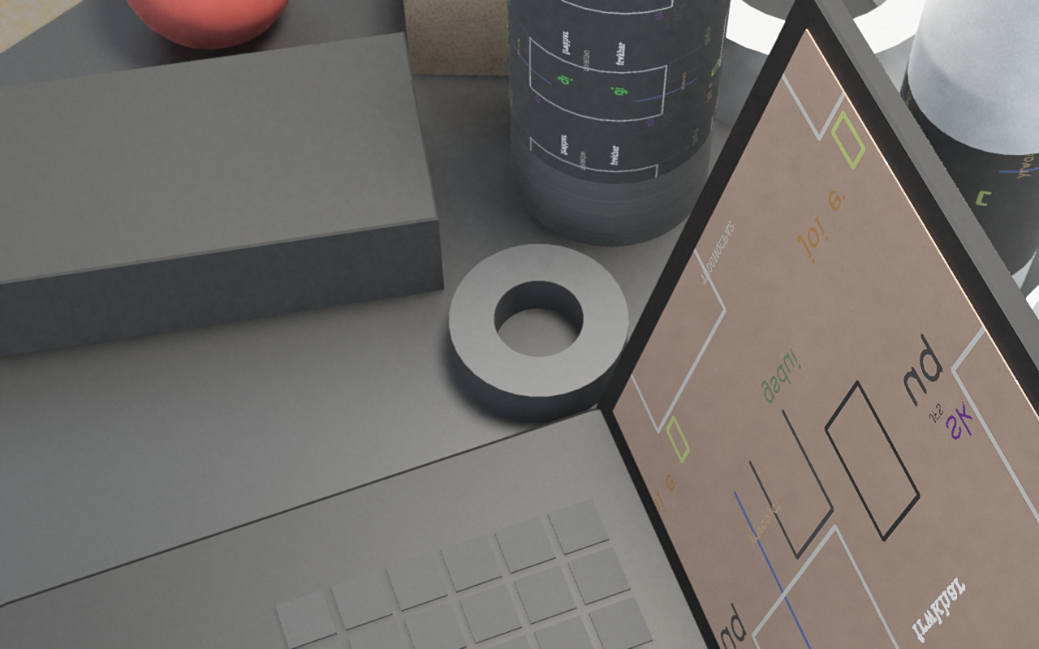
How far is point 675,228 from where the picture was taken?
2.217 ft

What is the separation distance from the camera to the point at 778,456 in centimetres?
51.5

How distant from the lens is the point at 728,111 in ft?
2.28

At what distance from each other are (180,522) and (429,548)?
89 millimetres

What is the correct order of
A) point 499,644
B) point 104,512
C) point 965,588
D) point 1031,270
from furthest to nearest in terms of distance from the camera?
point 1031,270, point 104,512, point 499,644, point 965,588

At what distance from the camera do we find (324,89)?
0.65 m

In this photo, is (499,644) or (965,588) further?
(499,644)

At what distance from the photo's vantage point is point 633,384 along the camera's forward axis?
593 millimetres

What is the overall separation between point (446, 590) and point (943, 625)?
0.616 ft

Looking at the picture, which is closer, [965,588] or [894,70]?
[965,588]

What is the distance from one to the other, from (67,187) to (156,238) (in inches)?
1.58

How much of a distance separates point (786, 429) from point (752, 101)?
94mm

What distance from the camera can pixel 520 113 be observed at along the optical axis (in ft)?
2.09

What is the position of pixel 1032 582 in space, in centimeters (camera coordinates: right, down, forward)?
(12.0, 6.0, 41.8)

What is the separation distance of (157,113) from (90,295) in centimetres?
7.2

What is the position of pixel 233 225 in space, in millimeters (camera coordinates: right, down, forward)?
(-100, -34, 621)

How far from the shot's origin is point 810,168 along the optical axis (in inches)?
18.76

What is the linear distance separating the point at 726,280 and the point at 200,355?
0.22 meters

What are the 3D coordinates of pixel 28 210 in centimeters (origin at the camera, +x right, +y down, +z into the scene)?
(-17.2, -4.0, 62.6)

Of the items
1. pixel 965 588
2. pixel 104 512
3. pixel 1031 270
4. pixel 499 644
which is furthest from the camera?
pixel 1031 270

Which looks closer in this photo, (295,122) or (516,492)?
(516,492)

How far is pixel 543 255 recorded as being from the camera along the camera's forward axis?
0.65m

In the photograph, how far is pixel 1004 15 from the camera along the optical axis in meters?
0.52
